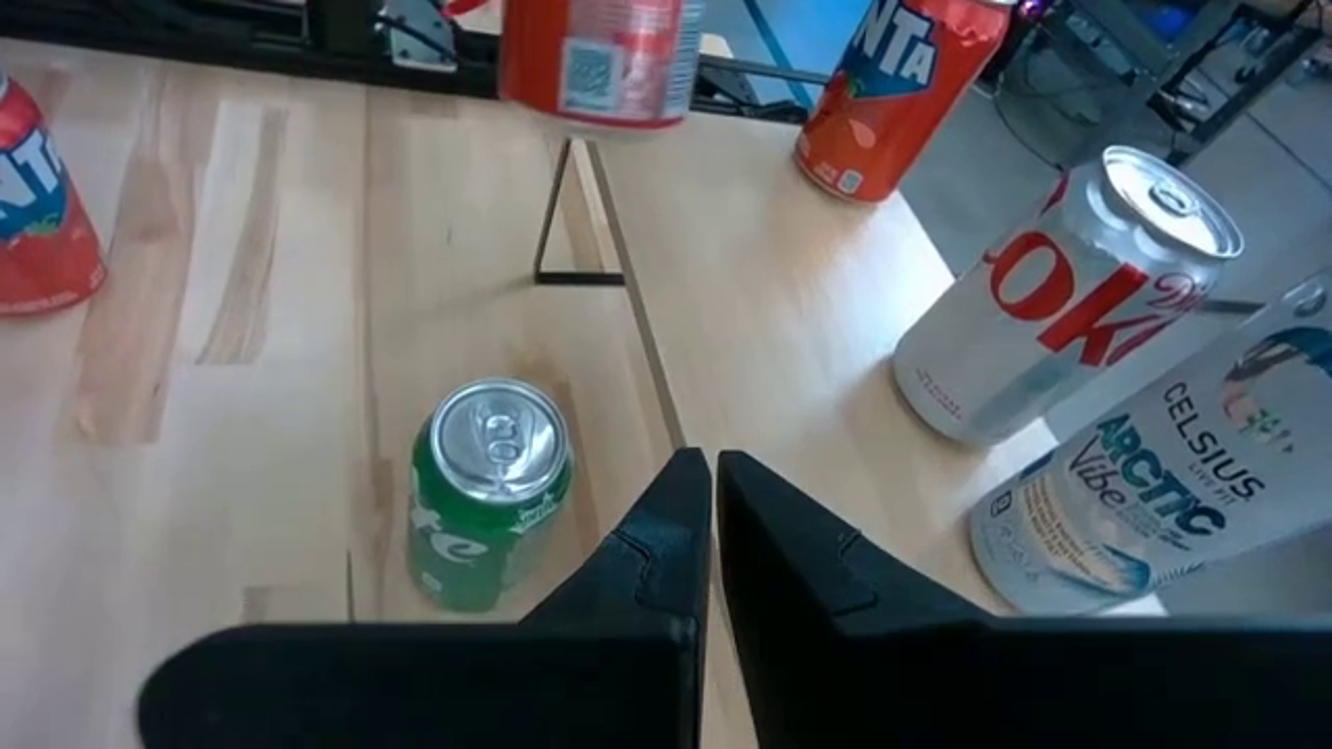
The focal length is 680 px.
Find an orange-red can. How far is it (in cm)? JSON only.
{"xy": [923, 48], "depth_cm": 31.7}
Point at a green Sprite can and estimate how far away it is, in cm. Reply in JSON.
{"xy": [492, 454], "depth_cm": 25.6}
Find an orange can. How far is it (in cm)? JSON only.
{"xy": [598, 55], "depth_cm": 20.1}
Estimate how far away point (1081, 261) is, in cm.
22.8
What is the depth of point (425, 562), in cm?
29.5
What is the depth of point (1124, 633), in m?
0.035
